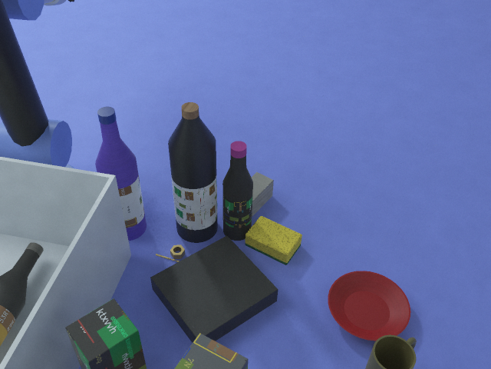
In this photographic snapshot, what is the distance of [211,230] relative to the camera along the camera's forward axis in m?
1.095

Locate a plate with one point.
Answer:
(368,305)

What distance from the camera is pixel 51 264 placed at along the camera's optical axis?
1.048 metres

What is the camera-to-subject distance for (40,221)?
3.430 feet

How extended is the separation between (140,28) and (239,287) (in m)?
1.127

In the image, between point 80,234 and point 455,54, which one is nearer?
point 80,234

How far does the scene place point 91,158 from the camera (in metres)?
1.287

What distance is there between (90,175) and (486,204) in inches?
34.13

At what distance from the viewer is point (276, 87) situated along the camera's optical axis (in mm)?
1534

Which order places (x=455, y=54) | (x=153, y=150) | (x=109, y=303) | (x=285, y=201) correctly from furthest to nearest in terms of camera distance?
(x=455, y=54)
(x=153, y=150)
(x=285, y=201)
(x=109, y=303)

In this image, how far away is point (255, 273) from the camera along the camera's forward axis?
0.999 m

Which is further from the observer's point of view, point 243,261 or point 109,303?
point 243,261

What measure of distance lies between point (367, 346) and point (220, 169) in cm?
53.9

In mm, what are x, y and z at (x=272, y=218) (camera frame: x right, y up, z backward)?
(60, -75, -1156)

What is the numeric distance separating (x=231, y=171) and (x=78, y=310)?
1.195ft

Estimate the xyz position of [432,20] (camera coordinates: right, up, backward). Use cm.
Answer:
(66.0, 57.8, -186.5)

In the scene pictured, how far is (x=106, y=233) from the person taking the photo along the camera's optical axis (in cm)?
92.3

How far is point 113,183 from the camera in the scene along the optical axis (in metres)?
0.922
